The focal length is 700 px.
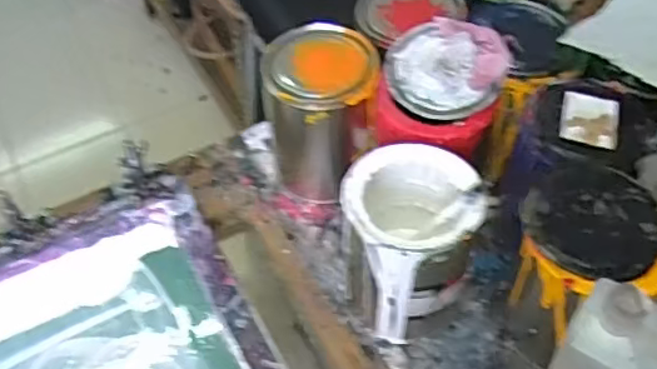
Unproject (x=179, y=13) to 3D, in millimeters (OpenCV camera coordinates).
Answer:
(-394, -454, 1860)

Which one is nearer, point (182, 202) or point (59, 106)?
point (182, 202)

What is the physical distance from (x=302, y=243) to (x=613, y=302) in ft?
1.134

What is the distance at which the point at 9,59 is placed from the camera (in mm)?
2043

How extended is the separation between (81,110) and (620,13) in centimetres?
163.0

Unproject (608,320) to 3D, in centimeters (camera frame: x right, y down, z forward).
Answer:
(16.9, 8.2, 42.6)

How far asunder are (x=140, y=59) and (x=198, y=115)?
0.295 metres

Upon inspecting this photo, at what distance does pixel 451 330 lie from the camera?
0.642 metres

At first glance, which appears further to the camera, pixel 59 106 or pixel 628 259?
pixel 59 106

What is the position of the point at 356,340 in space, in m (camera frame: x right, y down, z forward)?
(0.025, 0.141, 0.635)

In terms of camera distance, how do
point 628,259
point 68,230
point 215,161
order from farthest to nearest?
point 215,161 > point 68,230 > point 628,259

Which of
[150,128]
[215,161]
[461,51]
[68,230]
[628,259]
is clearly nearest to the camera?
[628,259]

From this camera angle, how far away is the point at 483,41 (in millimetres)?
610

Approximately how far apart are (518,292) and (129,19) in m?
1.795

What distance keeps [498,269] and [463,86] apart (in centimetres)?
17.8

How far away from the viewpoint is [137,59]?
200.0 centimetres

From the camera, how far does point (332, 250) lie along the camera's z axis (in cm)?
70.1

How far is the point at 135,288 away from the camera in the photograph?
662 mm

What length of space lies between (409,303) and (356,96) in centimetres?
18.9

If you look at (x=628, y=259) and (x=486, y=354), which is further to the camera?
(x=486, y=354)

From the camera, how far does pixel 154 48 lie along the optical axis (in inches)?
79.51

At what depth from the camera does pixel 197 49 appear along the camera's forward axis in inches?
67.36

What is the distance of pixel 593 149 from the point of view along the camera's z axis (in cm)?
57.6
